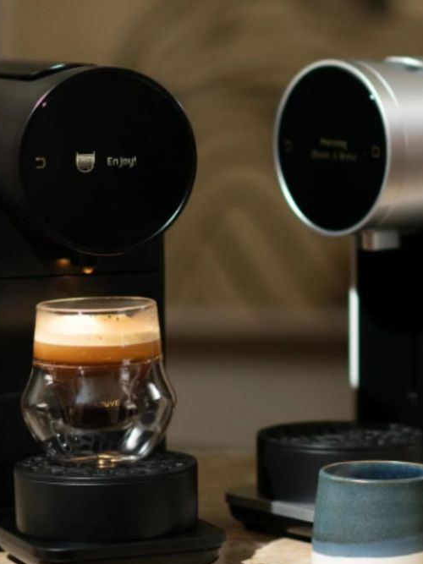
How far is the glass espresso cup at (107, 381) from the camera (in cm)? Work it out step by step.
Edges: (100, 296), (100, 466)
Real size ≈ 9.2 cm
Size in the image = 466 − 296 = 170 px
Focal length ≈ 2790 px
Depth = focal length × real size ÷ size in the image = 2790 × 9.2 ÷ 170 = 151.0 cm
